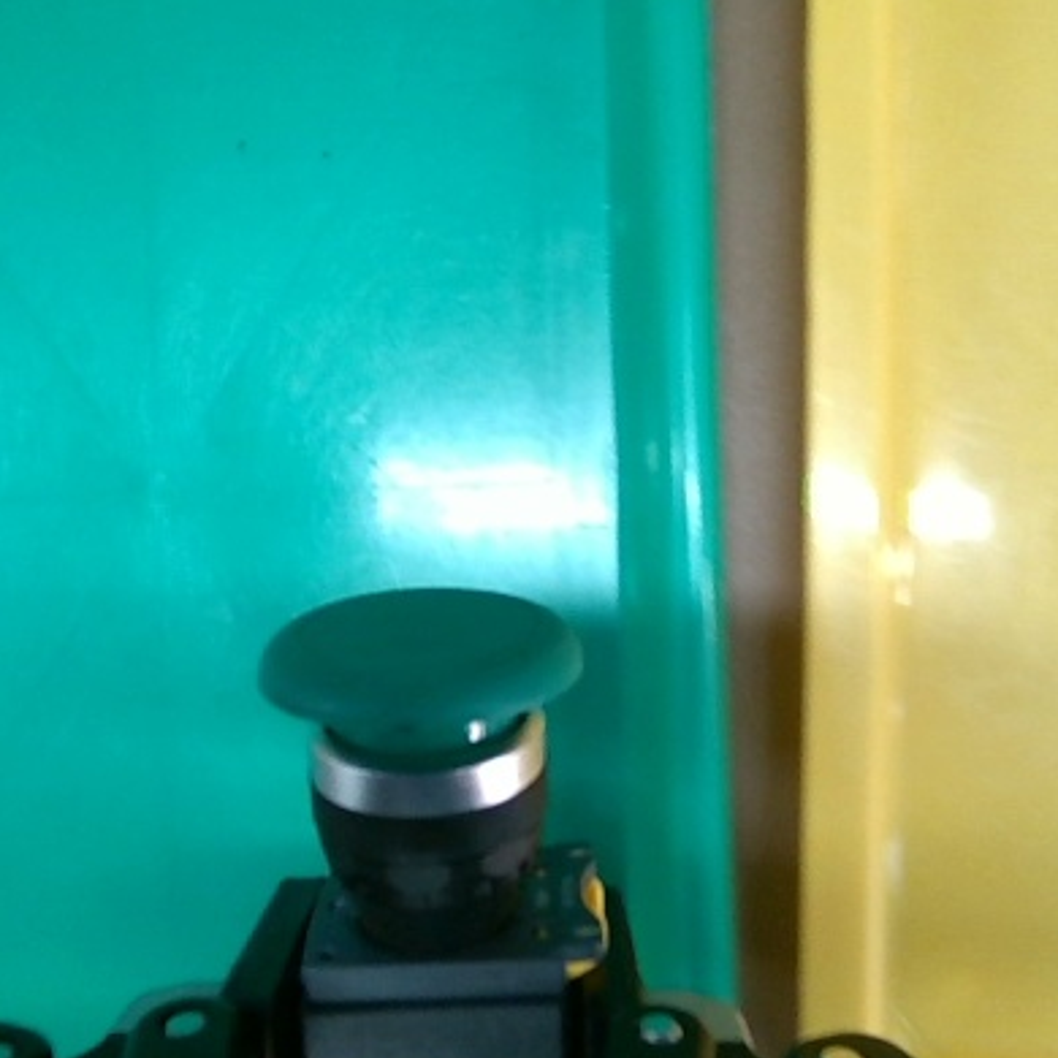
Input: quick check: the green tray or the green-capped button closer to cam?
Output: green-capped button
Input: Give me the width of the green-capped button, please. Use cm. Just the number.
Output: 4
